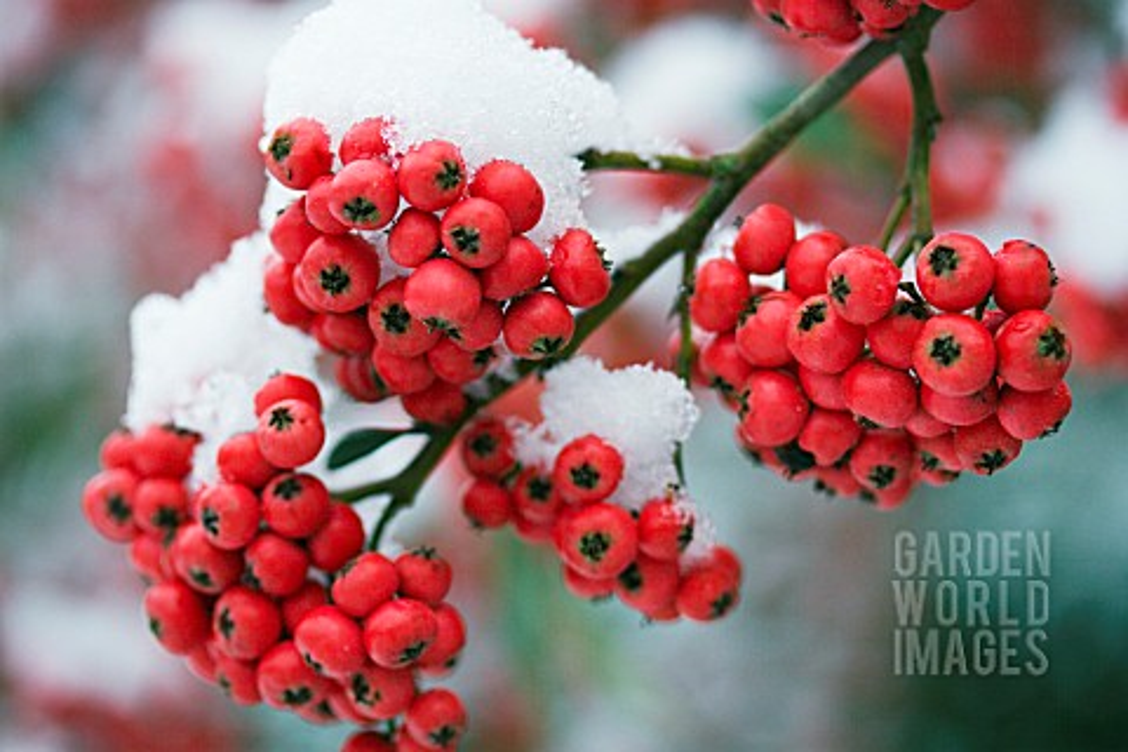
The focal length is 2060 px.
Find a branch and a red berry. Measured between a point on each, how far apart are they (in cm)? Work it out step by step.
Branch: pixel (656, 252), depth ≈ 20.6 cm
Red berry: pixel (955, 356), depth ≈ 17.5 cm
Offset in the image plane ≈ 2.6 cm
Depth offset = 20.6 − 17.5 = 3.1 cm
Straight-line distance = √(offset in the image plane² + depth offset²) = √(2.6² + 3.1²) = 4.0 cm
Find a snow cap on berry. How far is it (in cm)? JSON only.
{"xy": [616, 421], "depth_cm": 20.3}
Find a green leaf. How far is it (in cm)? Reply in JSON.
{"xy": [365, 445], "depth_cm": 21.4}
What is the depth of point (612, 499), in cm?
20.0
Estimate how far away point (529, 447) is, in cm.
20.6
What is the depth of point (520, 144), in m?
0.191
